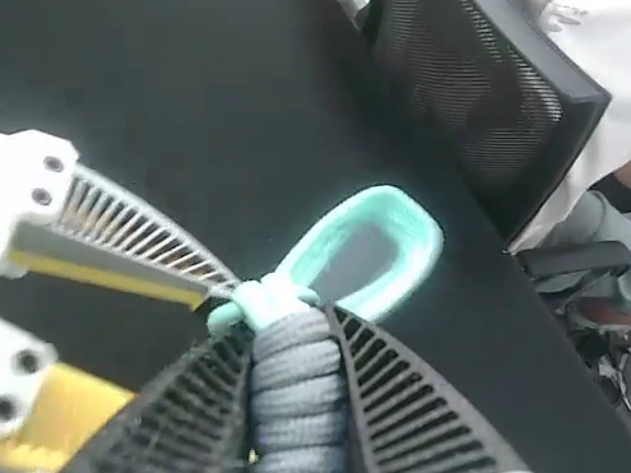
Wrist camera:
Seen from the camera, the spot at pixel [585, 429] lies further off than the spot at pixel [375, 342] by about 34 centimeters.
The camera sees the spot at pixel [214, 103] at a depth of 49 centimeters.
From where the picture was taken, the spot at pixel [161, 47] is about 50 centimeters away.
The camera sees the spot at pixel [366, 464] at a depth of 9 centimeters.
Taking depth into account, the spot at pixel [114, 135] and the spot at pixel [375, 342] are 38 centimeters apart.
The spot at pixel [114, 135] lies at roughly 44 centimeters from the camera.
